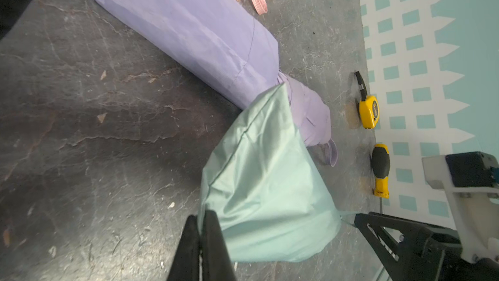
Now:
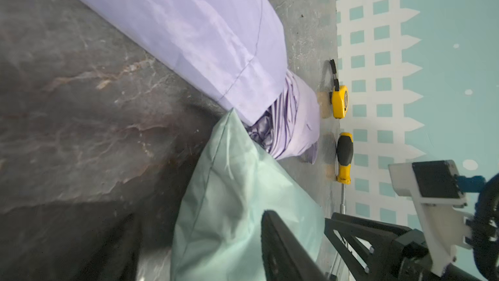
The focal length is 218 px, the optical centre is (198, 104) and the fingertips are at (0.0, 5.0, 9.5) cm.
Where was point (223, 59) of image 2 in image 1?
[224, 64]
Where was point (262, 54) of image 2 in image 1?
[254, 61]
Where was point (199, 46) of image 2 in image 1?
[207, 56]
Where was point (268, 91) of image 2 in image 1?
[262, 87]
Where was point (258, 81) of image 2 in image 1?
[253, 79]
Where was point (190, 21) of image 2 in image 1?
[200, 42]
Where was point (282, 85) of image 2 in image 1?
[274, 83]
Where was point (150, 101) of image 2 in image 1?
[178, 92]
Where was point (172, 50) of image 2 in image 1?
[190, 59]
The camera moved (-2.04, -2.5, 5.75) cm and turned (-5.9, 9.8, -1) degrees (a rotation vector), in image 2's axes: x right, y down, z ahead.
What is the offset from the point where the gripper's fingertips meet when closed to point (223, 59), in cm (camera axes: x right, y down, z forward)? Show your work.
Match in image 1: (224, 64)
Lens distortion: small
With the camera's turn undone = (224, 64) rotated by (5.9, -9.8, 1) degrees = (188, 41)
Disparity in x = 188 - 223 = -35 px
Pixels from centre = 188 - 198 = -10 px
Depth = (focal length * move right - pixels from centre * move ahead) / disparity = (218 * (-2.04) - (-10) * 5.75) / (-35) = (-444.72 - (-57.5)) / (-35) = -387.22 / (-35) = 11.1 cm
Right of the camera: about 1.3 cm
Down from the camera: about -2.1 cm
From the fingertips = (right, down, depth) - fingertips = (1.3, -2.1, 11.1) - (0.0, 5.0, 9.5) = (1.3, -7.1, 1.6) cm
Between the fingers? no
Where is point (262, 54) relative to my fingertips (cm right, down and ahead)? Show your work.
Match in image 1: (254, 61)
Lens distortion: small
With the camera's turn undone = (254, 61) rotated by (5.9, -9.8, 1) degrees = (217, 39)
Disparity in x = 217 - 262 = -45 px
Pixels from centre = 217 - 198 = 19 px
Depth = (focal length * move right - pixels from centre * move ahead) / disparity = (218 * (-2.04) - 19 * 5.75) / (-45) = (-444.72 - 109.25) / (-45) = -553.97 / (-45) = 12.3 cm
Right of the camera: about 3.6 cm
Down from the camera: about -2.6 cm
From the fingertips = (right, down, depth) - fingertips = (3.6, -2.6, 12.3) - (0.0, 5.0, 9.5) = (3.6, -7.6, 2.8) cm
Between the fingers? no
